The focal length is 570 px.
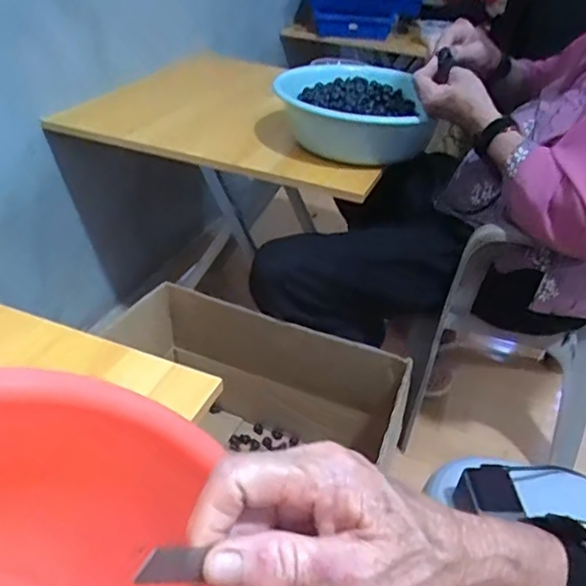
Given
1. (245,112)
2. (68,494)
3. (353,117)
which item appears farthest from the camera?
(245,112)

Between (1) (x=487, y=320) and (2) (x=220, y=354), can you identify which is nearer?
(1) (x=487, y=320)

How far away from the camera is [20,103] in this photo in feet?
3.111

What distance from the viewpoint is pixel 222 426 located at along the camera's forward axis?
109.9 cm

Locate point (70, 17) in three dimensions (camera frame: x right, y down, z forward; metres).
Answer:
(-0.396, -0.491, 1.013)

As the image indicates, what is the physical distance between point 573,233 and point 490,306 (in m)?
0.182

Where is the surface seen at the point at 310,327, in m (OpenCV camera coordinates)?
(0.029, 0.056, 0.920)

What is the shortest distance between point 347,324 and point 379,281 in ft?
0.349

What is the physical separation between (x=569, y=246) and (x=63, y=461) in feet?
2.156

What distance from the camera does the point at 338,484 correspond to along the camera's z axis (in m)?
0.232

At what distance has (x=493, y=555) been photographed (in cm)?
25.3

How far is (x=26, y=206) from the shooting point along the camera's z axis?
0.996 meters

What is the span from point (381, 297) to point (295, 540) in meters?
0.694

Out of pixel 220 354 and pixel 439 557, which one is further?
pixel 220 354

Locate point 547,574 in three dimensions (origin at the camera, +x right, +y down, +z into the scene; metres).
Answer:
(0.120, 0.133, 0.267)

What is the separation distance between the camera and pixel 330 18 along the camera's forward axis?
5.658ft

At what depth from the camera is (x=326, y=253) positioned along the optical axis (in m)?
0.865

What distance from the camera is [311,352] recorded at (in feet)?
3.051

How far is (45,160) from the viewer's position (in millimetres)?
1007

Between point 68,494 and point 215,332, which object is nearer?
point 68,494

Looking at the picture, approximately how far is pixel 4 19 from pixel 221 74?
37.7cm

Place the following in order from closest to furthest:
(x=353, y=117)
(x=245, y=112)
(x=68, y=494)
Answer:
(x=68, y=494), (x=353, y=117), (x=245, y=112)

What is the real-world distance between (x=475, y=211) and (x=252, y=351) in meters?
0.434
